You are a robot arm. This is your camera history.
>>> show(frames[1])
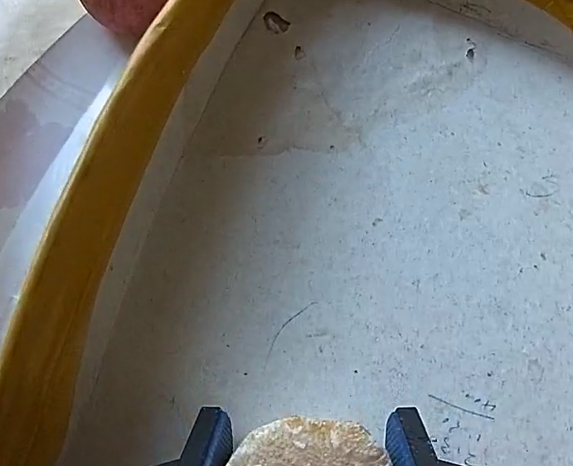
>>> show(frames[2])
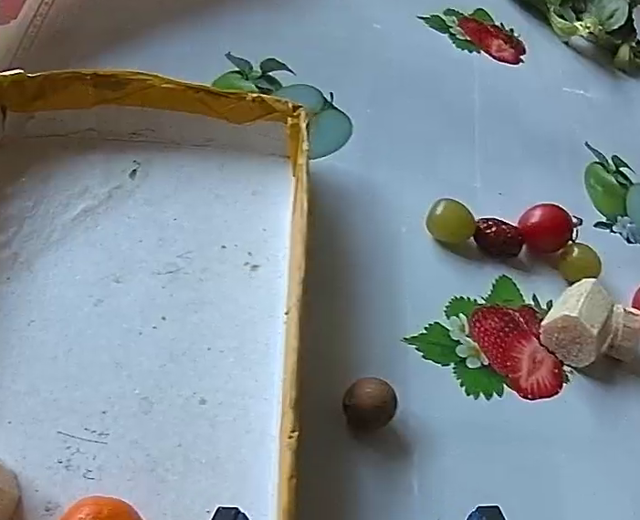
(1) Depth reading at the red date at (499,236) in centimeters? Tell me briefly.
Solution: The depth is 29.5 cm.
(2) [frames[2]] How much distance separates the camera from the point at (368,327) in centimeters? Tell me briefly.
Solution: 26.0 cm from the camera.
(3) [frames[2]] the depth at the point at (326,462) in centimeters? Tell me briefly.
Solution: I'd say 21.4 cm.
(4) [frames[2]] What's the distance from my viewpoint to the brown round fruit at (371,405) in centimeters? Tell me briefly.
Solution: It's 21.3 cm away.
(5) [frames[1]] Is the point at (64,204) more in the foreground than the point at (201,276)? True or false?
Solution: true
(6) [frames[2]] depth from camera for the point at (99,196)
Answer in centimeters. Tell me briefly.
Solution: I'd estimate 28.0 cm.
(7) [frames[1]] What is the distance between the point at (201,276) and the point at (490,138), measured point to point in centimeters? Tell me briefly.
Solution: About 12.0 cm.
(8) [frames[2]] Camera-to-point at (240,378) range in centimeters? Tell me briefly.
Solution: Roughly 22.9 cm from the viewpoint.
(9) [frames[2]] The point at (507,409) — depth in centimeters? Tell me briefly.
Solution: It's about 24.4 cm away.
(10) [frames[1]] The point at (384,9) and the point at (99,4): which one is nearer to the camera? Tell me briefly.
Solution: The point at (99,4), I think.
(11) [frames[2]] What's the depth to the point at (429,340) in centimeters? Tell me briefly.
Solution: Looks like 26.1 cm.
